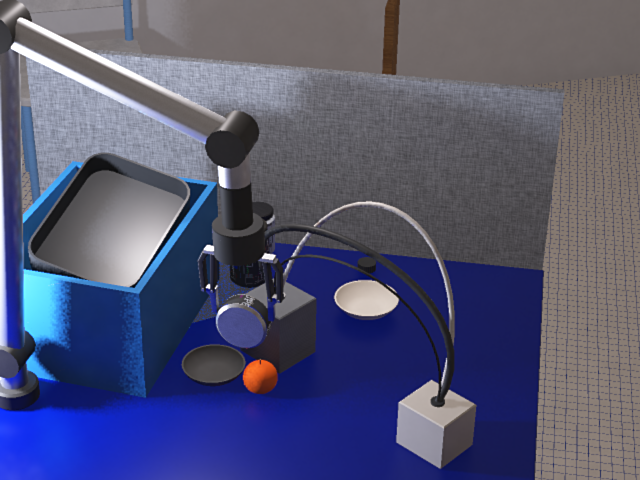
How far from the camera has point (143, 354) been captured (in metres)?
2.27

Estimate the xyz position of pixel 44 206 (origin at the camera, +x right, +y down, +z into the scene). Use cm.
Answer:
(-51.6, -6.3, 247.3)

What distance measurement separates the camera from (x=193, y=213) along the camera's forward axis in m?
2.44

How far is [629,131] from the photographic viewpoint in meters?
5.00

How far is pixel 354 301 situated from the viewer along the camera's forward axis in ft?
8.47

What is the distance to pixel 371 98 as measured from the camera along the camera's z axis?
292.7cm

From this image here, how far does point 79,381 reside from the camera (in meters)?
2.34

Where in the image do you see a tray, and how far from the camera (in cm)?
[110, 222], 244.4 cm

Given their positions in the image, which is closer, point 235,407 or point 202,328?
point 235,407

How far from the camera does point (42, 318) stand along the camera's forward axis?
2292 millimetres

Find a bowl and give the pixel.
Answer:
(365, 300)

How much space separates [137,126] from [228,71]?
0.27 meters

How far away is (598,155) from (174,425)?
9.637 feet

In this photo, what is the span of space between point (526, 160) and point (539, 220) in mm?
157

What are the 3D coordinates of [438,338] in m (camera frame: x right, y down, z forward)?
(0.223, 0.186, 2.489)

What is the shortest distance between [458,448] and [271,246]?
2.304 ft

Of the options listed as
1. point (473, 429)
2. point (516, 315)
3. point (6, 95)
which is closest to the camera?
point (6, 95)

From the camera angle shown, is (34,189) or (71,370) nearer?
(71,370)

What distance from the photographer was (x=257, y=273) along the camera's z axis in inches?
102.55
